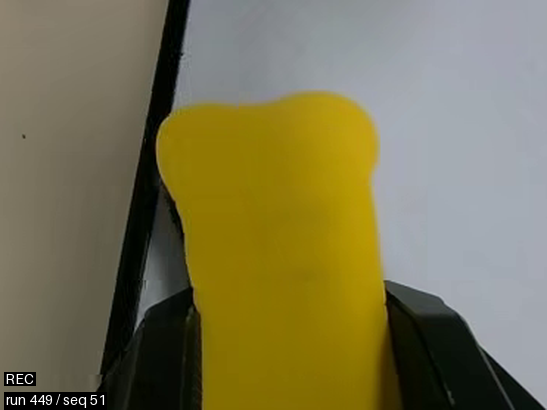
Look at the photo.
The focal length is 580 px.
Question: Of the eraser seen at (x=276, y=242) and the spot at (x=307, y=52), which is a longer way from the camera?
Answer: The more distant is the spot at (x=307, y=52).

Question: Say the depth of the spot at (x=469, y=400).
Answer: Looks like 3 inches.

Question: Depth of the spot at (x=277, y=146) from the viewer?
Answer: The spot at (x=277, y=146) sits about 4 inches away.

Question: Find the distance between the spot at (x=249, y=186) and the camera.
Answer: Its depth is about 4 inches.

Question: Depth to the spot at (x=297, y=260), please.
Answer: The spot at (x=297, y=260) sits about 3 inches away.

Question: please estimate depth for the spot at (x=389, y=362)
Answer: I'd estimate 3 inches.

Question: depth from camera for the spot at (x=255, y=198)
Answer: About 4 inches.

